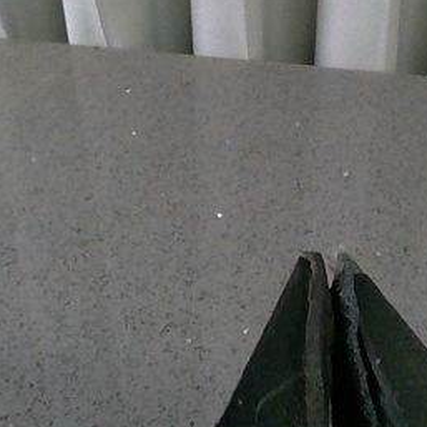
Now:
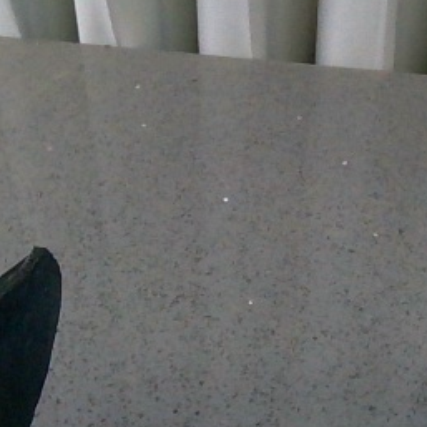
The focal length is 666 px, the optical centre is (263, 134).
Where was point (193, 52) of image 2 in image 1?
[186, 52]
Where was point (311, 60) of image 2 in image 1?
[310, 60]
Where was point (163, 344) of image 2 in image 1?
[151, 380]
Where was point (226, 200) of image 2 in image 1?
[220, 215]
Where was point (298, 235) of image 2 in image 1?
[296, 254]
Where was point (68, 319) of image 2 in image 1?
[50, 352]
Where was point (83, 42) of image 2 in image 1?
[72, 42]
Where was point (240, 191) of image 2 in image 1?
[234, 206]
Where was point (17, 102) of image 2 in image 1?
[1, 108]
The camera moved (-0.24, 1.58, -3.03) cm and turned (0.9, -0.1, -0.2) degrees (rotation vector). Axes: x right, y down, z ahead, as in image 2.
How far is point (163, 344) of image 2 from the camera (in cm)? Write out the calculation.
Same point in image 1: (151, 380)
Lens distortion: small
Corrected for the turn = (151, 380) rotated by (-0.9, 0.1, 0.2) degrees = (151, 391)
Shift in y = 391 - 344 = 47 px
Pixels from centre = 391 - 134 = 257 px
Depth = (focal length · move down - pixels from centre · move ahead) / shift = (666 · 1.58 - 257 · (-3.03)) / 47 = (1052.28 - (-778.71)) / 47 = 1830.99 / 47 = 39.0 cm
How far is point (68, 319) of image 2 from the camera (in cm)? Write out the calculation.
Same point in image 1: (50, 352)
Lens distortion: small
Corrected for the turn = (50, 352) rotated by (-0.9, 0.1, 0.2) degrees = (49, 363)
Shift in y = 363 - 319 = 44 px
Pixels from centre = 363 - 134 = 229 px
Depth = (focal length · move down - pixels from centre · move ahead) / shift = (666 · 1.58 - 229 · (-3.03)) / 44 = (1052.28 - (-693.87)) / 44 = 1746.15 / 44 = 39.7 cm
